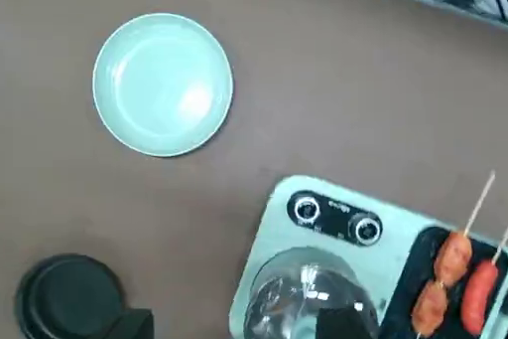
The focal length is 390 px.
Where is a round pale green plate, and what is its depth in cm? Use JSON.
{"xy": [163, 74], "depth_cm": 55.3}
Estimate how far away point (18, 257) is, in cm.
58.7
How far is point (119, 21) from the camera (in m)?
0.55
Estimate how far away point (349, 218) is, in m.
0.52
